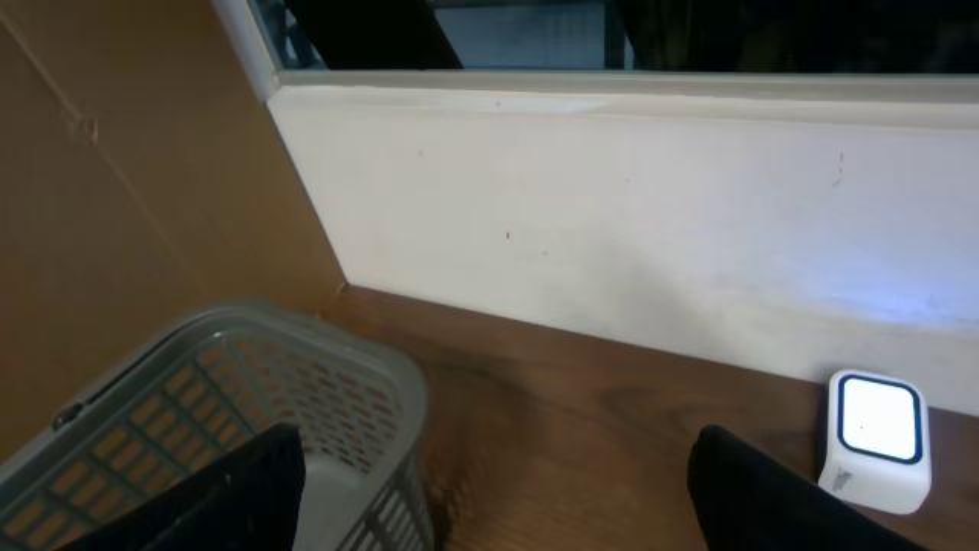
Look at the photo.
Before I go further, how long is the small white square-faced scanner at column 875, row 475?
13.8 cm.

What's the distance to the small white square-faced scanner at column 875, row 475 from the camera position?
49.5 cm.

